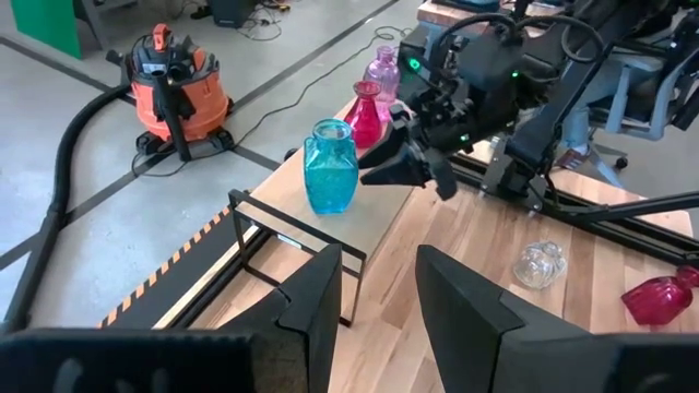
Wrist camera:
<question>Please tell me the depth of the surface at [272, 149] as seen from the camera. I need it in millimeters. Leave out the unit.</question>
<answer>2153</answer>
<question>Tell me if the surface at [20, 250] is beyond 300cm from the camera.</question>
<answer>no</answer>
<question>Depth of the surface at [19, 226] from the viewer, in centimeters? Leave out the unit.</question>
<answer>158.8</answer>
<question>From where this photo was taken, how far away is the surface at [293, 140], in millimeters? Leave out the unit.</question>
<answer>2232</answer>
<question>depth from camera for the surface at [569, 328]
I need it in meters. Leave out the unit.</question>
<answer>0.061</answer>
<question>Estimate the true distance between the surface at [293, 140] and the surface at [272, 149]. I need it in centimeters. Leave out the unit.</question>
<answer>15.3</answer>
